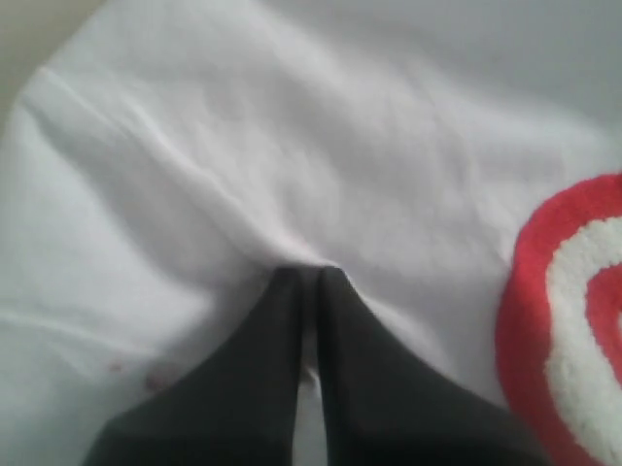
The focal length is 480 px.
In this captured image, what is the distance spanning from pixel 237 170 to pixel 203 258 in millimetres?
25

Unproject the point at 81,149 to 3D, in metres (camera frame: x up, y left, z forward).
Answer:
(0.015, 0.057, 0.121)

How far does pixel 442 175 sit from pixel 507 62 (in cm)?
4.3

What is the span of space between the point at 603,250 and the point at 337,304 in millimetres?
90

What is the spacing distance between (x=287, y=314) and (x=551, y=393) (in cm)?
8.4

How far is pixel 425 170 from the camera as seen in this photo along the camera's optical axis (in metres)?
0.13

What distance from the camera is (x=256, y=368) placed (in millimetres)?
74

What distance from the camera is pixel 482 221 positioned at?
135 millimetres

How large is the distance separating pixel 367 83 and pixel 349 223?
0.04m

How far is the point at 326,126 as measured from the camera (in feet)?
0.43

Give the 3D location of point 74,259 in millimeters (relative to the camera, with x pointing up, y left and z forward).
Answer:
(-12, 58, 119)

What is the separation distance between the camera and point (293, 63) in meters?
0.13

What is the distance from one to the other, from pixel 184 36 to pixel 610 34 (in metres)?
0.13

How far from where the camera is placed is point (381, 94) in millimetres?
135

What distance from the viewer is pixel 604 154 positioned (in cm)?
14.7

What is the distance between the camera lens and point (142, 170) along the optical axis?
0.12m

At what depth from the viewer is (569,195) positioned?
14.4cm

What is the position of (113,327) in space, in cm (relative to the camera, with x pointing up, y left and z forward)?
(-2.9, 4.8, 11.9)
